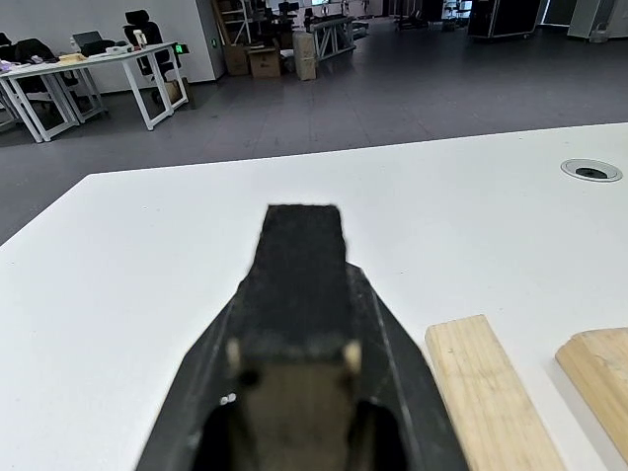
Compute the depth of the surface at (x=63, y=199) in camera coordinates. It's roughly 44.2 centimetres from the lens.
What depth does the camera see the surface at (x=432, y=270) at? Maybe 25.8 centimetres.
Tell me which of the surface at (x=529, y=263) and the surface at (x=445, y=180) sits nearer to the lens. The surface at (x=529, y=263).
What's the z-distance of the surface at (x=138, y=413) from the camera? Around 18.5 centimetres.
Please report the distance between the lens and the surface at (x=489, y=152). It's about 41.9 centimetres away.
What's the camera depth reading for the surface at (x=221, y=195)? Depth: 40.8 centimetres.
